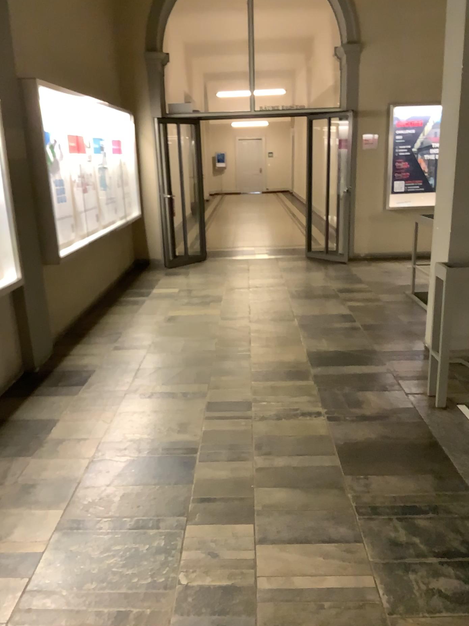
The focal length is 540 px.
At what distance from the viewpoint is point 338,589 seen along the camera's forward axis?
2.05m

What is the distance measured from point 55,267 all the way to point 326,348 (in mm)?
2390

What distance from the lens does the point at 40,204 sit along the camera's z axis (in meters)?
4.26

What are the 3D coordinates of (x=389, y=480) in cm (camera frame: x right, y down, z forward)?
(77, 83, 270)

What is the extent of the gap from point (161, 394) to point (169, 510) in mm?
1327

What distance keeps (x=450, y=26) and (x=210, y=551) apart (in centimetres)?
363

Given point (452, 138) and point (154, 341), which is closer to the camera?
point (452, 138)

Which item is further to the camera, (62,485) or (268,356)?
(268,356)

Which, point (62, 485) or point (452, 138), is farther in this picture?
point (452, 138)

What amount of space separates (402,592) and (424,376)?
1.86 metres

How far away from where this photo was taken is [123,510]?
254cm

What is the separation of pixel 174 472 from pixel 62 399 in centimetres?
129

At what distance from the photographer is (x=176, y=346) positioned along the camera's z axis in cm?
472

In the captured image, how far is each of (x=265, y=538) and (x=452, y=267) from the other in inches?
87.7

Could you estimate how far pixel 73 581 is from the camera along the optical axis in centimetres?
212

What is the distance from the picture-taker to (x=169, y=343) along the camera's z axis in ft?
15.7

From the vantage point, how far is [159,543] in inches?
91.0

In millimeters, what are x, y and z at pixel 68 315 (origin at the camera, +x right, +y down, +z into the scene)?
(-1524, 25, 4986)

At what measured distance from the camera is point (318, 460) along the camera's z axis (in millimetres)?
2907

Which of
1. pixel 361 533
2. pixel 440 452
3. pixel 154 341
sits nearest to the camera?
pixel 361 533

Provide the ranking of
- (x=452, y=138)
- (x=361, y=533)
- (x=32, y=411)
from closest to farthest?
(x=361, y=533) < (x=32, y=411) < (x=452, y=138)

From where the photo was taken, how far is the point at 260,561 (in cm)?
220

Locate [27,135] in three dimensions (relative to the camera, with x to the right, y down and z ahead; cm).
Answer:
(-154, -132, 405)
